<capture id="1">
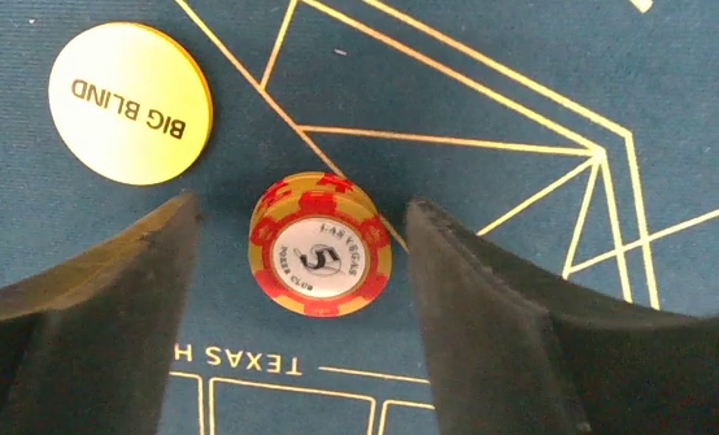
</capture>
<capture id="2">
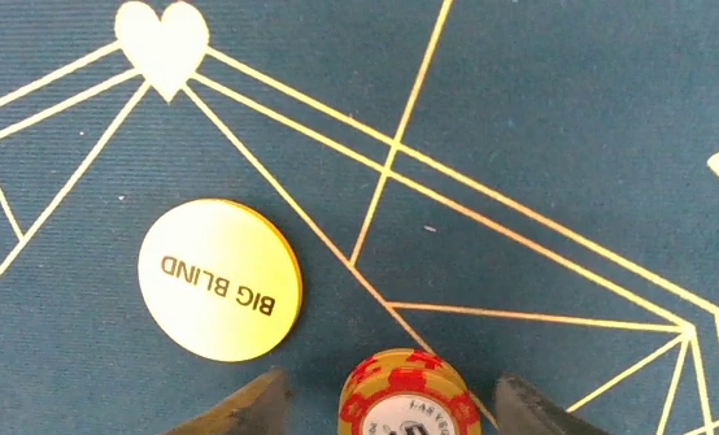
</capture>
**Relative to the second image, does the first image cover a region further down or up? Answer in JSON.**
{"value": "down"}

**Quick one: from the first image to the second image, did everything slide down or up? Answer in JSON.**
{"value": "down"}

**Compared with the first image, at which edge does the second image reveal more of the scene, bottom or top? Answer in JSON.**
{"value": "top"}

